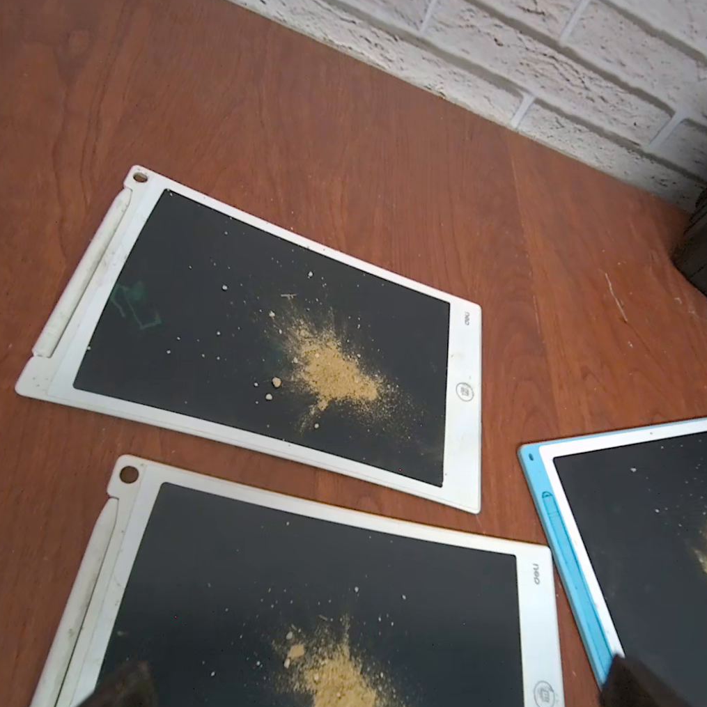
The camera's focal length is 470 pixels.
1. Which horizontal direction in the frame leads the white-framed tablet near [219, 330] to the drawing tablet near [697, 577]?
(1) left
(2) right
2
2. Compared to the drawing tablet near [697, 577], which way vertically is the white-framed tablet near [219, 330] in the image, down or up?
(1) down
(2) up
2
